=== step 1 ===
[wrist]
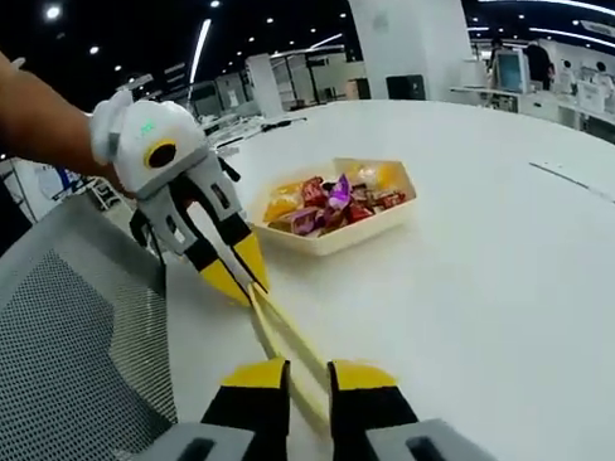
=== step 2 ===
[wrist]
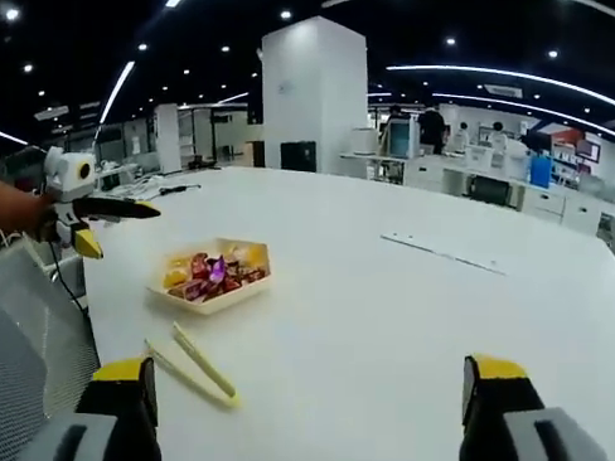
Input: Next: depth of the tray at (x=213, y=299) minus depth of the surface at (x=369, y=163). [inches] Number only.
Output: -112.0
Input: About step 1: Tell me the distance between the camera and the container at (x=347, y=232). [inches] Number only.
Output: 9.2
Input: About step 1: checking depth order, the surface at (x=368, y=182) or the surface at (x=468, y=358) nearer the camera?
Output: surface at (x=468, y=358)
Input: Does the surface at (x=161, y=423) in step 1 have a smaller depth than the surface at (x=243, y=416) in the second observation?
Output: Yes.
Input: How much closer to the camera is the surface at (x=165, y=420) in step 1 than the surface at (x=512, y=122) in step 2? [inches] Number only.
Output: 177.4
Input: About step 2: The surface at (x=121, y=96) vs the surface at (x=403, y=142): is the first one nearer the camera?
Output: No.
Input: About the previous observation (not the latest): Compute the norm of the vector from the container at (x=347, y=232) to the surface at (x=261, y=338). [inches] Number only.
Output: 4.6
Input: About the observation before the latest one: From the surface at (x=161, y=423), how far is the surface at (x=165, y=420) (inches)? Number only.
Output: 0.2
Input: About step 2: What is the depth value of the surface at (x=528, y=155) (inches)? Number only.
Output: 64.8
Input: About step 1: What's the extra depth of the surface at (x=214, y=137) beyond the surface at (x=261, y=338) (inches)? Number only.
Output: 45.3
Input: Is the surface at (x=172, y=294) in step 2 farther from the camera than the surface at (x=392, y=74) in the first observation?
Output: No.
